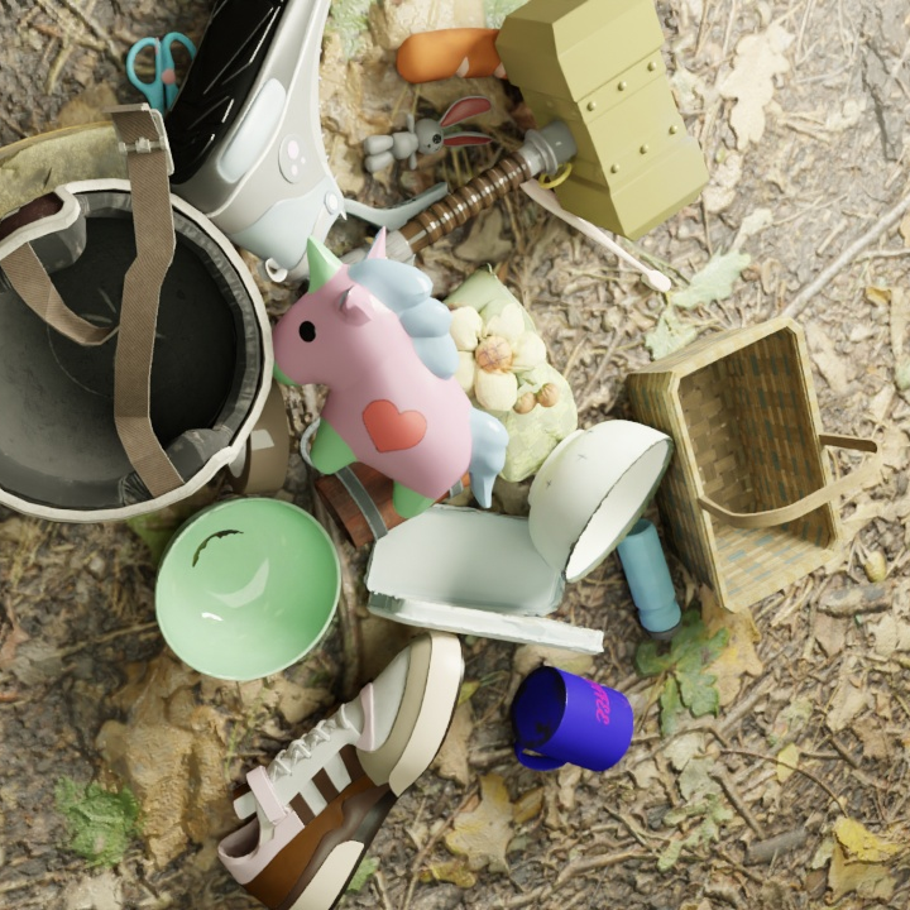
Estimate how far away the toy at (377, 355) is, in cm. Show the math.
Endpoints: (310, 239), (436, 503)
True size ≈ 21.6 cm
Size in pixels = √((436 - 310)² + (503 - 239)²) = 293 px
Focal length ≈ 1160 px
Distance = focal length · true size / size in pixels = 1160 · 21.6 / 293 = 85.5 cm
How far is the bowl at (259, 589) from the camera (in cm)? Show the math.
Endpoints: (155, 589), (340, 589)
True size ≈ 15.0 cm
Size in pixels = 340 - 155 = 185 px
Distance = focal length · true size / size in pixels = 1160 · 15.0 / 185 = 94.1 cm
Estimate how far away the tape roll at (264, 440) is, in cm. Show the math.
Endpoints: (285, 398), (237, 493)
True size ≈ 8.3 cm
Size in pixels = √((285 - 237)² + (493 - 398)²) = 106 px
Distance = focal length · true size / size in pixels = 1160 · 8.3 / 106 = 90.8 cm
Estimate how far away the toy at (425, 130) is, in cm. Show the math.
Endpoints: (362, 149), (490, 108)
True size ≈ 10.9 cm
Size in pixels = √((490 - 362)² + (149 - 108)²) = 134 px
Distance = focal length · true size / size in pixels = 1160 · 10.9 / 134 = 94.4 cm
